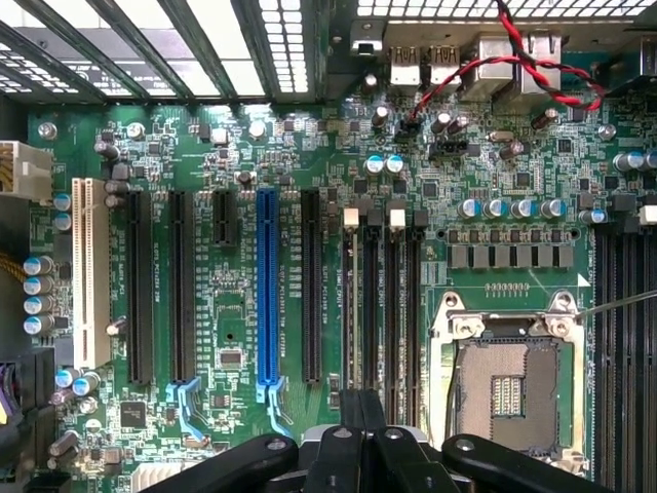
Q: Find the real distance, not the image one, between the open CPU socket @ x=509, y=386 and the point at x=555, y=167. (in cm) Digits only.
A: 11.0
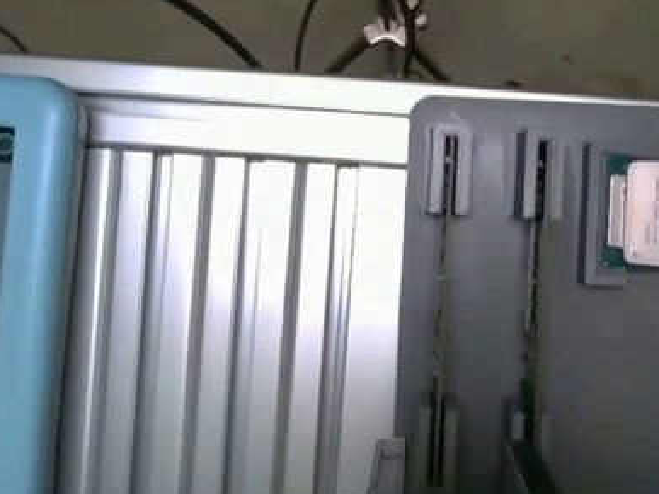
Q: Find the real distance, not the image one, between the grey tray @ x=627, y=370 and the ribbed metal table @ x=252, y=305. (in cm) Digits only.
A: 16.1
